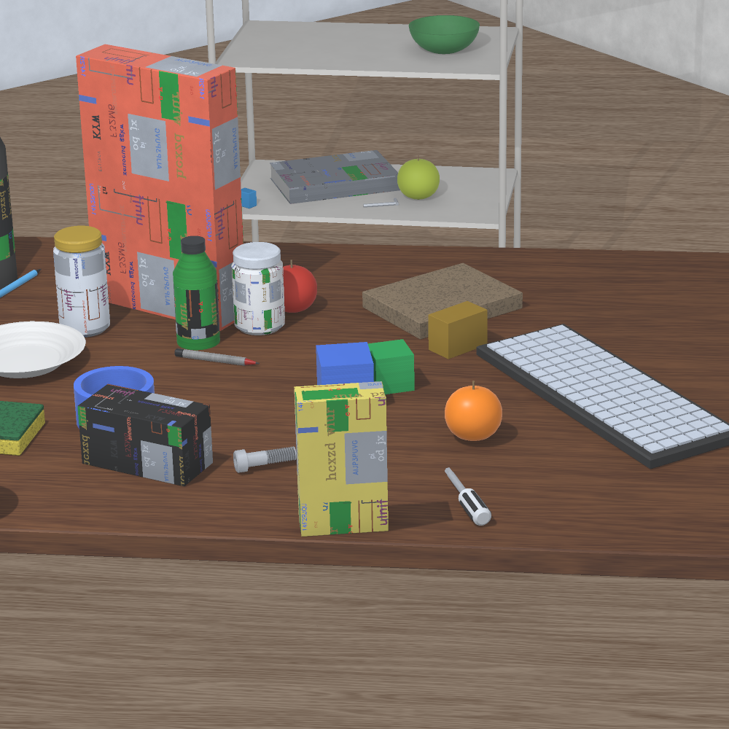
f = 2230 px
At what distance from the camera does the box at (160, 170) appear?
Roughly 278 cm.

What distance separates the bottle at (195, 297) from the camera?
Roughly 275 cm.

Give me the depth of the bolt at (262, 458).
Roughly 247 cm.

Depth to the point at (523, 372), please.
Roughly 266 cm.

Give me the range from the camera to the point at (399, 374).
Roughly 264 cm.

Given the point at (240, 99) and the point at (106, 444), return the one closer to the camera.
The point at (106, 444).

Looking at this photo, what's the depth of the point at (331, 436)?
Roughly 229 cm.

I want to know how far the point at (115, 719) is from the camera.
Roughly 319 cm.

